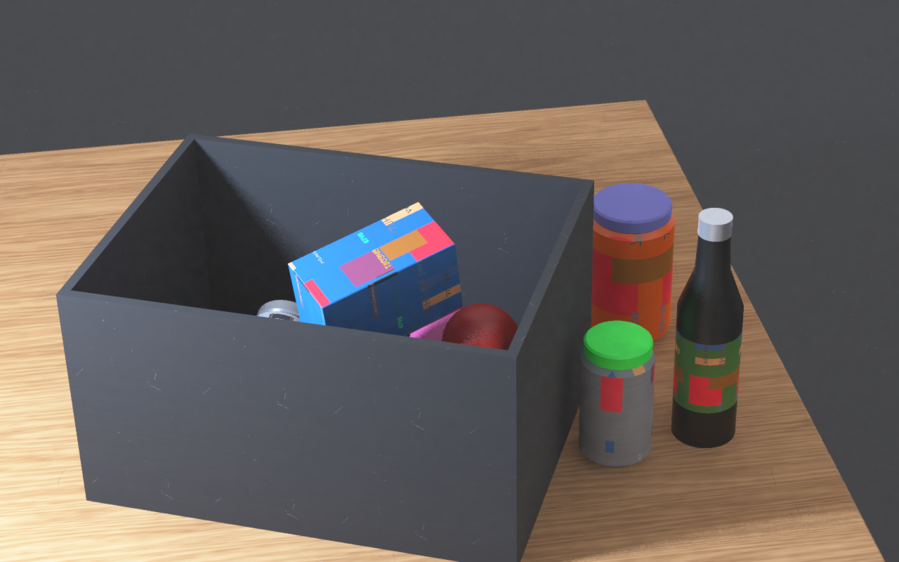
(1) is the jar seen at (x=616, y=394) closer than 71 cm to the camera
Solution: Nope
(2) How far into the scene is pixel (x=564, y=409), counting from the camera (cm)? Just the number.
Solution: 181
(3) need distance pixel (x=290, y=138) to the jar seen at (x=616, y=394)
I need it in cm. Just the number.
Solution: 75
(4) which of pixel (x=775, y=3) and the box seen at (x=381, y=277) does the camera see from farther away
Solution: pixel (x=775, y=3)
